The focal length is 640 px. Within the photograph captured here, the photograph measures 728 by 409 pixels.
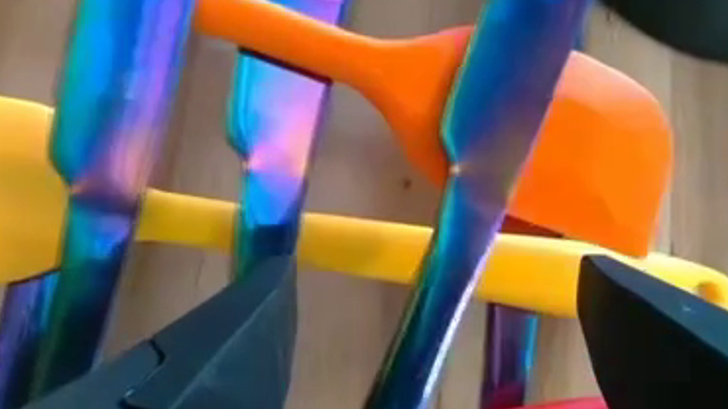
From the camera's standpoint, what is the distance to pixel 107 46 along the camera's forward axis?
11.7cm

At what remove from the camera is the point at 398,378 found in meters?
0.12

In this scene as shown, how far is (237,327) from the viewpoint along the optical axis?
7.7 cm

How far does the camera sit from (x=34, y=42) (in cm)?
15.6

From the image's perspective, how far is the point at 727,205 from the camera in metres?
0.17

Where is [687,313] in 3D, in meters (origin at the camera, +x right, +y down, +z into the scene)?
(0.041, 0.014, 0.080)

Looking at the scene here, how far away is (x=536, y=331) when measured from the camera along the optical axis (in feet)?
0.49

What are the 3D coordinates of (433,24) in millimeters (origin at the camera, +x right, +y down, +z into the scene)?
(19, -49, 172)

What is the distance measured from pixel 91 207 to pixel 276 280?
0.05m

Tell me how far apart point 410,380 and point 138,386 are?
6.4 centimetres

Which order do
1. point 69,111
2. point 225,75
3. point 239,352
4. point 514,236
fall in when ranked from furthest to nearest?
point 225,75 → point 514,236 → point 69,111 → point 239,352

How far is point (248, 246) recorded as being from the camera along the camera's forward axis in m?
0.13

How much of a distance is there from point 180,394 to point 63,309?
0.07 metres

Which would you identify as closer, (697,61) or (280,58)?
(280,58)

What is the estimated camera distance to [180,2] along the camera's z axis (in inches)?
4.74

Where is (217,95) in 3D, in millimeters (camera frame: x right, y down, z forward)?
(-37, -28, 161)

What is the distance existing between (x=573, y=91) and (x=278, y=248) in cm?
7.1

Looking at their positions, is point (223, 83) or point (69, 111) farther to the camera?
point (223, 83)

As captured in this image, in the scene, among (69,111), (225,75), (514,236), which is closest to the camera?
(69,111)

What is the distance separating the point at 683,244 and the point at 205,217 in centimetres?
12.7

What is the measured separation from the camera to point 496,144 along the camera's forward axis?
127 millimetres

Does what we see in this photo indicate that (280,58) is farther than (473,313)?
No

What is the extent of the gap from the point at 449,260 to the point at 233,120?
0.05 metres
